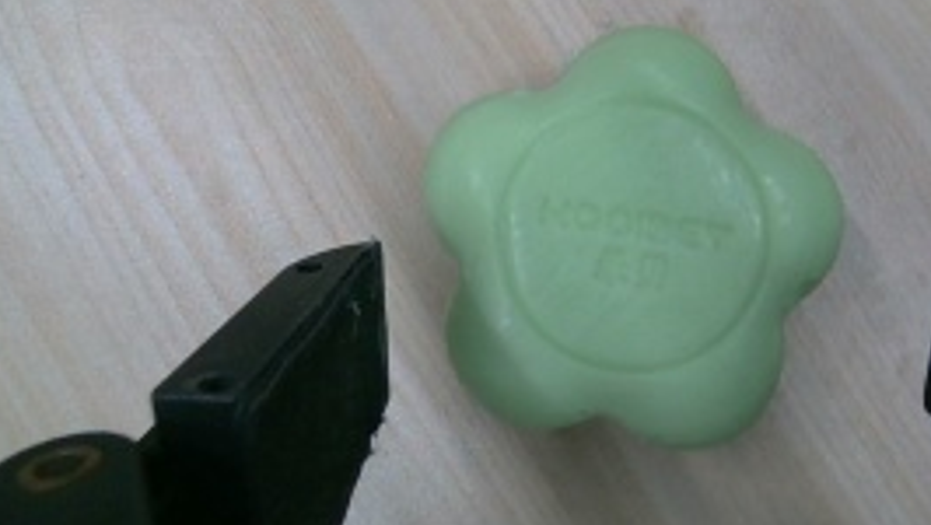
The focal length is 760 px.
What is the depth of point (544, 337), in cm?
10.7
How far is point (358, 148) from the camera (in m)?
0.142
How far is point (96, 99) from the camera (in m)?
0.140
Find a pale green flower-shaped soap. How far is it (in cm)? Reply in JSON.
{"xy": [638, 215], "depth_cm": 10.8}
